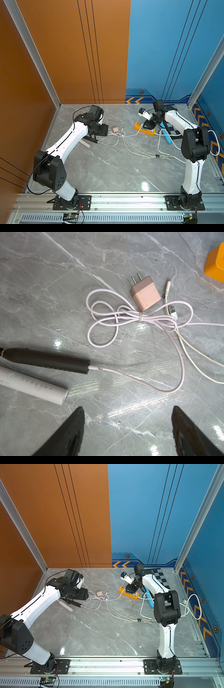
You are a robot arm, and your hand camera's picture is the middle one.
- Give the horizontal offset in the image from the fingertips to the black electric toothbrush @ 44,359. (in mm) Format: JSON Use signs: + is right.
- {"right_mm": -138}
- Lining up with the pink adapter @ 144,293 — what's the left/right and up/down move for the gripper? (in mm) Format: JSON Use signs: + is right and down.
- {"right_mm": 27, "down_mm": -60}
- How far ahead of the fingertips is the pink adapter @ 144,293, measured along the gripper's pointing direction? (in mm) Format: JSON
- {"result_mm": 176}
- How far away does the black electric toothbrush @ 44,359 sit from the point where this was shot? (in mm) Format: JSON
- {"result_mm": 206}
